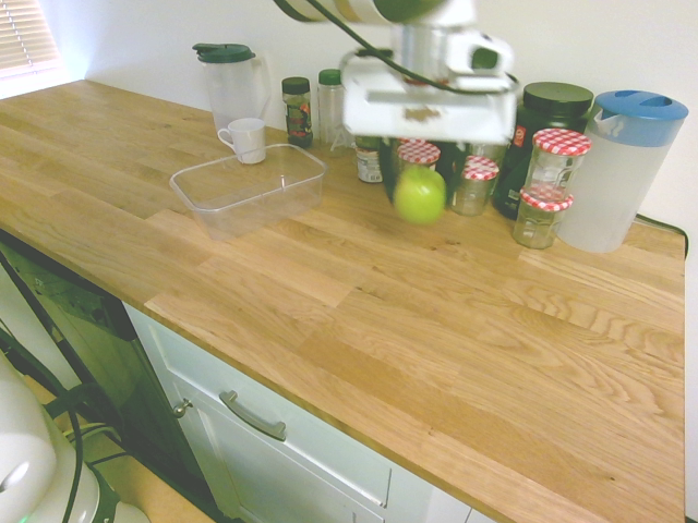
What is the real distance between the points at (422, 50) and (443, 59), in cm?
2.3
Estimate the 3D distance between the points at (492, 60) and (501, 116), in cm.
6.4
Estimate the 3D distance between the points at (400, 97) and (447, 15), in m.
0.100
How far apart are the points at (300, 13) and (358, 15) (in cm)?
8.3
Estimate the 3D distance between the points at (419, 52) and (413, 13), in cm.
7.1
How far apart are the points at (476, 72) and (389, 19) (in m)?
0.127
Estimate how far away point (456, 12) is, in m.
0.422
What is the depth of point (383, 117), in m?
0.514
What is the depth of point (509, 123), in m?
0.479
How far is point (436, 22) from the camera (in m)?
0.440
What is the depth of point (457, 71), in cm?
44.9
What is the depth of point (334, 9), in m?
0.394
